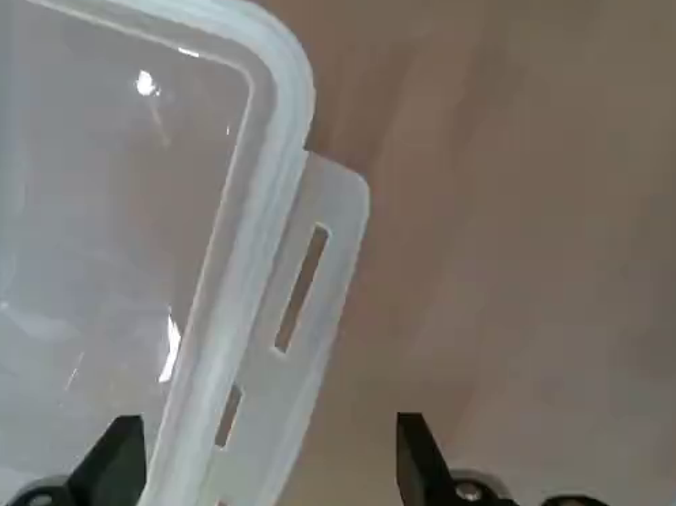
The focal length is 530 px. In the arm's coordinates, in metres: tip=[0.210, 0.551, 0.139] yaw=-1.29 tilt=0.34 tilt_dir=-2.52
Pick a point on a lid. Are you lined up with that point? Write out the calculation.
Lid: pixel (86, 139)
Where the gripper would land: (259, 241)
Gap right in the image ≈ -0.078 m
Gap up in the image ≈ 0.056 m
Image right, in the arm's axes = (cos(yaw), sin(yaw)) = (cos(-1.29), sin(-1.29)) = (0.277, -0.961)
Image up, in the arm's axes = (-sin(yaw), cos(yaw)) = (0.961, 0.277)
Move = gap right × image right + gap up × image up = -0.078 × (0.277, -0.961) + 0.056 × (0.961, 0.277) = (0.032, 0.090) m
Goal = tip + move = (0.210, 0.551) + (0.032, 0.090) = (0.242, 0.641) m
Distance to move = √(0.032² + 0.090²) = 0.096 m
Lined up (within 0.02 m)? 0.096 ≥ 0.02, so no
